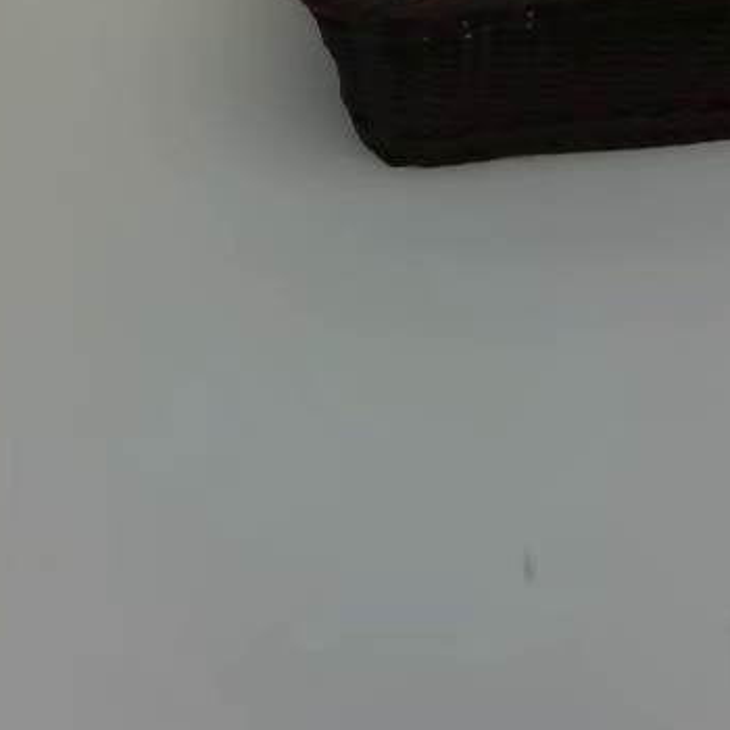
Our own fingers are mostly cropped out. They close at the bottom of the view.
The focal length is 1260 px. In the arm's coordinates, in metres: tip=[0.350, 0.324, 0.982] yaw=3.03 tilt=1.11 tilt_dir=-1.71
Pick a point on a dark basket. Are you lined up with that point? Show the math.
Dark basket: at (633, 51)
Where the gripper would land if lowered vertically: below the image
Gap right in the image: about 0.109 m
Gap up in the image: about 0.341 m
Image right, in the arm's axes = (cos(yaw), sin(yaw)) = (cos(3.03), sin(3.03)) = (-0.994, 0.111)
Image up, in the arm's axes = (-sin(yaw), cos(yaw)) = (-0.111, -0.994)
Move = gap right * image right + gap up * image up = 0.109 * (-0.994, 0.111) + 0.341 * (-0.111, -0.994) = (-0.146, -0.327) m
Goal = tip + move = (0.350, 0.324) + (-0.146, -0.327) = (0.204, -0.003) m
Distance to move = sqrt((-0.146)^2 + (-0.327)^2) = 0.358 m
Lined up (within 0.02 m)? 0.358 >= 0.02, so no
